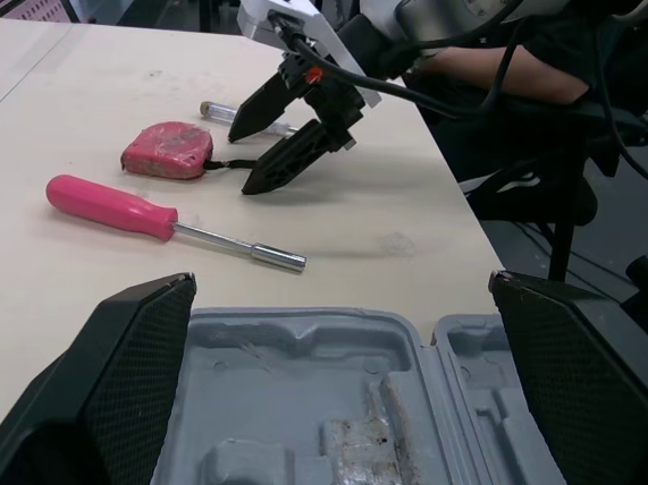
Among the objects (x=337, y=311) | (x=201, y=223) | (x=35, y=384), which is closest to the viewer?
(x=35, y=384)

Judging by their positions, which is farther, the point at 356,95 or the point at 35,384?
the point at 356,95

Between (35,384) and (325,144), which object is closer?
(35,384)

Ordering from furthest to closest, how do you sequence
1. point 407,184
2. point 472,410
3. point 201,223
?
point 407,184
point 201,223
point 472,410

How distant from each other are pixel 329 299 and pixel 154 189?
0.158 metres

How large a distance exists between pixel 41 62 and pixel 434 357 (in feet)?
1.638

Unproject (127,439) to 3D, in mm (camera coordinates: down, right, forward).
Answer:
(30, -30, 65)

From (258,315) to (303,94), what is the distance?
16.1cm

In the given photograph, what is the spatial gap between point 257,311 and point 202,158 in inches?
6.40

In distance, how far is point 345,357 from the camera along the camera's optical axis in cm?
21.8

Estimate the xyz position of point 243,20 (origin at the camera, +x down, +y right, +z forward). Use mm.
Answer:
(-141, -52, 282)

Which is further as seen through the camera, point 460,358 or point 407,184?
point 407,184

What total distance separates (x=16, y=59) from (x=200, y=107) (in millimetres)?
237

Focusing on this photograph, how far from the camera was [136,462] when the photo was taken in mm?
68

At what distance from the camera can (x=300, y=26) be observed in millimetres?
271

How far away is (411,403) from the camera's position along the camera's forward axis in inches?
7.97

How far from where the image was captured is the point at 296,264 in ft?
0.897

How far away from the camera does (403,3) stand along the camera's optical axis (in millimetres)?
283

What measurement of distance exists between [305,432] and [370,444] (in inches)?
1.10

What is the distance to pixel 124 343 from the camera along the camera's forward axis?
0.065 metres

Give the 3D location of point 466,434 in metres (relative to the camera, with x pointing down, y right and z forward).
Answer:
(0.082, 0.061, 0.190)

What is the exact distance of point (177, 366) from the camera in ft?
0.295

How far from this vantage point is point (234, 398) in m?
0.196
